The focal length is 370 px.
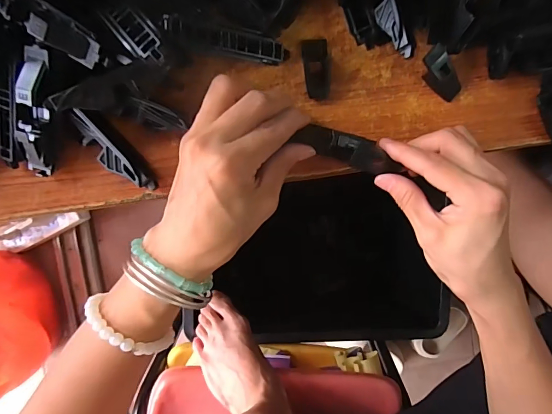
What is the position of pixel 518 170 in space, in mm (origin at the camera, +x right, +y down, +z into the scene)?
(293, -45, 414)

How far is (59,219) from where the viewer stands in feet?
2.62

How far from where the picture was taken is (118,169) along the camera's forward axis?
0.26m

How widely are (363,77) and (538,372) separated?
0.803ft

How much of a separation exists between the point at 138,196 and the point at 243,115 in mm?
103

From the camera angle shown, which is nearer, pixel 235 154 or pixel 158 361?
pixel 235 154

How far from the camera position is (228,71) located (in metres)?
0.27

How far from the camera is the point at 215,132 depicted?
0.22 m

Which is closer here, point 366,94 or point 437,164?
point 437,164

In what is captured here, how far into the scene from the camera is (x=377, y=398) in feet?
1.57

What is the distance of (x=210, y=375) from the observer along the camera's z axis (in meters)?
0.48

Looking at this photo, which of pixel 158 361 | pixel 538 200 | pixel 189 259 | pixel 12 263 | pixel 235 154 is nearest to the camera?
pixel 235 154

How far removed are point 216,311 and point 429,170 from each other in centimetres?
36.8

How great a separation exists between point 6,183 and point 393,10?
27.8cm

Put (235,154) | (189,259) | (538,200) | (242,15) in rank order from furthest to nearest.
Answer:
(538,200) > (242,15) > (189,259) > (235,154)

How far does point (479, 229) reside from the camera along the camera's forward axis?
8.19 inches

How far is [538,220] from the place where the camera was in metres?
0.40

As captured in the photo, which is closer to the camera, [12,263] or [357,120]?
[357,120]

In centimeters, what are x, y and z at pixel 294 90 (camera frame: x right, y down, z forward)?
(1.5, -8.4, 26.9)

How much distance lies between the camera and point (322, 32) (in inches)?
10.58

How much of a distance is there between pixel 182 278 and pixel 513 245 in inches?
15.42

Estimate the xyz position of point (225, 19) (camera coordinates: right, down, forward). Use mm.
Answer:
(-32, -126, 258)

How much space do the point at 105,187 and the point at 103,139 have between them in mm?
35
